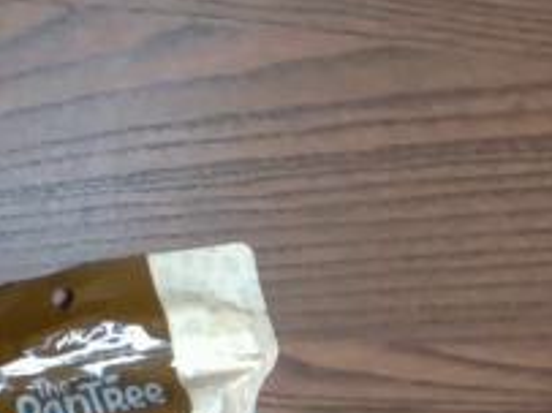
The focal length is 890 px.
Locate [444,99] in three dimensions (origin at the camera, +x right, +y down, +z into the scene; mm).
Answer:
(65, -42, 392)

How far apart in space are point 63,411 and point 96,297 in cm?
4.4

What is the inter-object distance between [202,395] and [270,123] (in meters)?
0.11

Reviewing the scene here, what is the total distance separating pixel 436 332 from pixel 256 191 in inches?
3.84

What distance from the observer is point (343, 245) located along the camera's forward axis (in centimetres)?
37.0

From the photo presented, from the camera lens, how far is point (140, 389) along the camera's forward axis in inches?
11.99

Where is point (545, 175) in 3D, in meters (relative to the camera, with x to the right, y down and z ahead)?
(0.108, -0.012, 0.412)

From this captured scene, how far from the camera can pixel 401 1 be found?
15.17 inches

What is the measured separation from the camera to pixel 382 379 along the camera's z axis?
375 millimetres

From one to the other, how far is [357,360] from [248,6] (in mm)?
146

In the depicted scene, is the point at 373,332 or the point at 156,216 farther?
the point at 373,332

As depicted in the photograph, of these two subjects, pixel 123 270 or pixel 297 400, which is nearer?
pixel 123 270

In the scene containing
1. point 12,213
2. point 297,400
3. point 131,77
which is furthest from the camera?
point 297,400

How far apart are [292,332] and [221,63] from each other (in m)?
0.11

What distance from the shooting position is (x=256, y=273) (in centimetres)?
35.3

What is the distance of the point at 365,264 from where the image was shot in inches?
14.71

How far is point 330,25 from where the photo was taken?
0.37 metres

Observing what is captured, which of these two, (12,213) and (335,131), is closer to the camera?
(12,213)

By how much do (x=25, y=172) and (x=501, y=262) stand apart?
20.3cm

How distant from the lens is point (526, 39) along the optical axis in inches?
16.15

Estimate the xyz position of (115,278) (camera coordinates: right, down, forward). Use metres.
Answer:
(-0.058, 0.026, 0.321)

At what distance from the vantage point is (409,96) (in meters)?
0.39

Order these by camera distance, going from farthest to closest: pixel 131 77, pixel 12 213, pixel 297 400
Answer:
pixel 297 400 > pixel 131 77 > pixel 12 213
